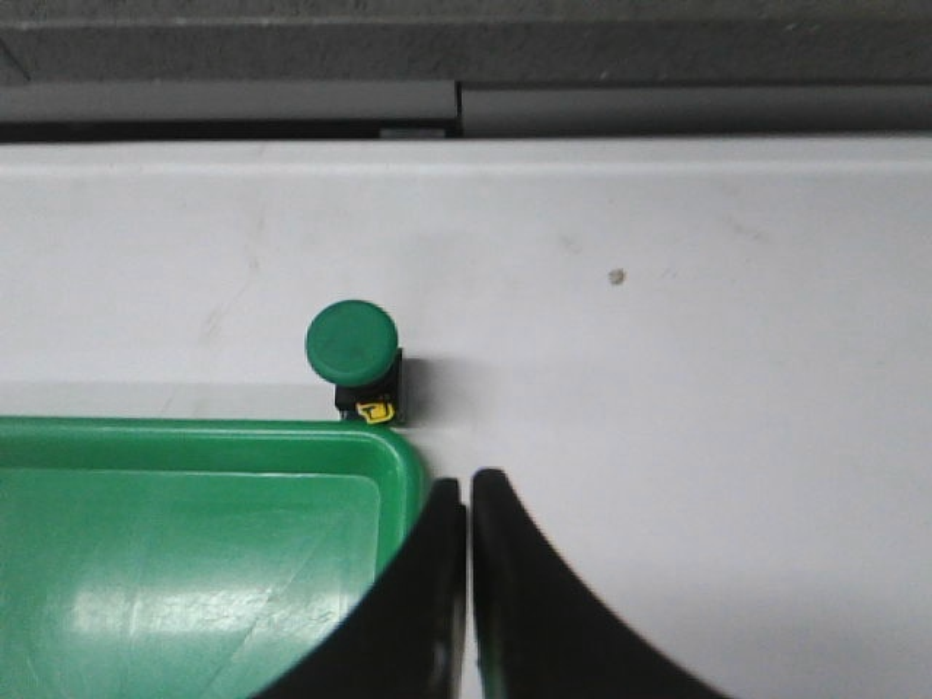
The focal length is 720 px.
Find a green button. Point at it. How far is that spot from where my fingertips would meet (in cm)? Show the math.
Where the fingertips would meet: at (479, 529), depth ~ 11.7 cm
Green button: at (351, 345), depth ~ 29.2 cm
Forward = object depth - fingertip depth = 29.2 - 11.7 = 17.5 cm
Right of the fingertips ~ -4.8 cm
Down from the fingertips ~ -2.7 cm
Distance = sqrt(forward**2 + right**2 + down**2) = sqrt(17.5**2 + (-4.8)**2 + (-2.7)**2) = 18.3 cm
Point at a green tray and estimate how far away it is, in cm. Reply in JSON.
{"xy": [179, 557], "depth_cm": 33.3}
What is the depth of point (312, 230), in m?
0.41
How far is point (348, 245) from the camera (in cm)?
40.0
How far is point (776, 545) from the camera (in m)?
0.33
